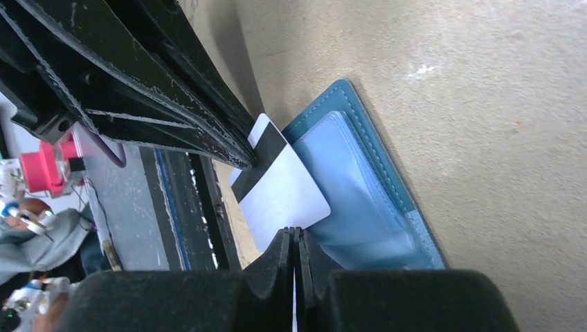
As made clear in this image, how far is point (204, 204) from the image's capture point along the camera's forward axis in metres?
0.248

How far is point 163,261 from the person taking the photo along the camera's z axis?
0.339 meters

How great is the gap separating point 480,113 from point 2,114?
9.900 feet

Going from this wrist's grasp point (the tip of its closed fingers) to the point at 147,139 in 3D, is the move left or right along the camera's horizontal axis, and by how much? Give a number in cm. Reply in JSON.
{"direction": "left", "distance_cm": 7.6}

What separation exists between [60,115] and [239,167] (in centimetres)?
8.6

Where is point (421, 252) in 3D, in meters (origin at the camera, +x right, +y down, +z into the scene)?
(0.045, 0.030, 0.109)

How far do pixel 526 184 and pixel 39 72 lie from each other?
184mm

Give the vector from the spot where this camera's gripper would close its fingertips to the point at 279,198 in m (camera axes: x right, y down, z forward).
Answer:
(-0.008, -0.021, 0.006)

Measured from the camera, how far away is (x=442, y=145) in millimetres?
101

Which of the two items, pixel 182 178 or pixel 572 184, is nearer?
pixel 572 184

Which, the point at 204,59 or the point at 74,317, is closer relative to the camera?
the point at 74,317

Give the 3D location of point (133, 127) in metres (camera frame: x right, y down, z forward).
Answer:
(-0.084, -0.021, 0.153)

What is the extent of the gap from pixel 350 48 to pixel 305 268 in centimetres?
8.7

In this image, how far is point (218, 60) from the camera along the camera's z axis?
19.3 cm

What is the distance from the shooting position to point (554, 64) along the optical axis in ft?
0.253

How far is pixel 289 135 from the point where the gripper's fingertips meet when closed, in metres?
0.053

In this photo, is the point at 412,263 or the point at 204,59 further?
the point at 204,59

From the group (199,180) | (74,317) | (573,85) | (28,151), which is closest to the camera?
(74,317)

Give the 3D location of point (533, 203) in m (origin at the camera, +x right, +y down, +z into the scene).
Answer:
(0.068, 0.010, 0.086)

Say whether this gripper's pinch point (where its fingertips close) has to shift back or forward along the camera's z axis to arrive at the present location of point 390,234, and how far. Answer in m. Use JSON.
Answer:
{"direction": "back", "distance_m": 0.031}

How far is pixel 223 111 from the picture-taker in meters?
0.141

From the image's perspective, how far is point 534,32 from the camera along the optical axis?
0.079 m

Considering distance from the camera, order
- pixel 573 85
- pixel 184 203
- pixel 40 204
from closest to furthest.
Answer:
pixel 573 85
pixel 184 203
pixel 40 204

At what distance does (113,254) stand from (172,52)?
53.6cm

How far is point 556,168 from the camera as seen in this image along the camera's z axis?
0.081m

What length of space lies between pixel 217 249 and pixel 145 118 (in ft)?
0.461

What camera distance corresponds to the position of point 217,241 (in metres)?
0.245
